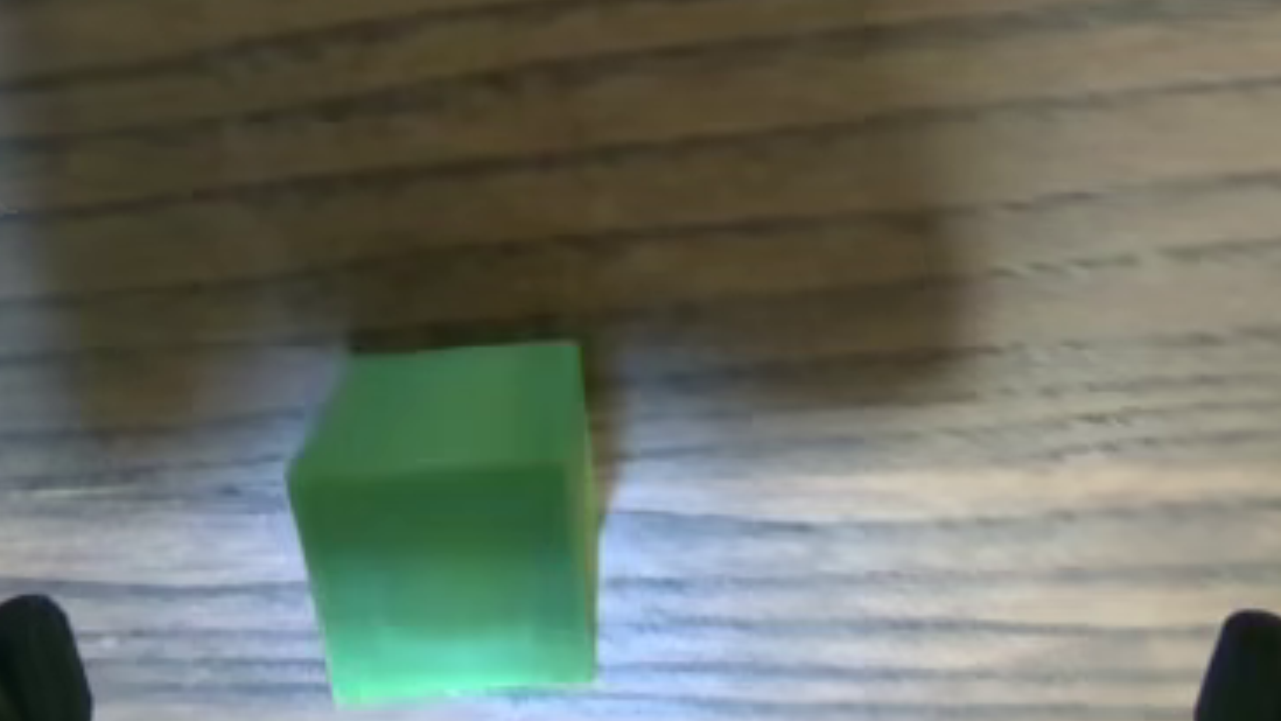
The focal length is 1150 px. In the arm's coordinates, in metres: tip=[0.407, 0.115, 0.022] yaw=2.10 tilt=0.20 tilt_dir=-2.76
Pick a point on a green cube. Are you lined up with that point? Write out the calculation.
Green cube: pixel (449, 516)
Spot straight below the gripper: (632, 475)
Error right in the picture ≈ -0.017 m
Error up in the picture ≈ 0.009 m, after correcting for the viewing angle (in raw pixels, the point is below the landing spot)
Picture right, in the arm's axes = (cos(yaw), sin(yaw)) = (cos(2.10), sin(2.10)) = (-0.505, 0.863)
Picture up, in the arm's axes = (-sin(yaw), cos(yaw)) = (-0.863, -0.505)
Move = error right · picture right + error up · picture up = -0.017 · (-0.505, 0.863) + 0.009 · (-0.863, -0.505) = (0.001, -0.019) m
Goal = tip + move = (0.407, 0.115) + (0.001, -0.019) = (0.408, 0.096) m
Length of the move = √(0.001² + (-0.019)²) = 0.019 m
Lined up (within 0.02 m)? 0.019 < 0.02, so yes
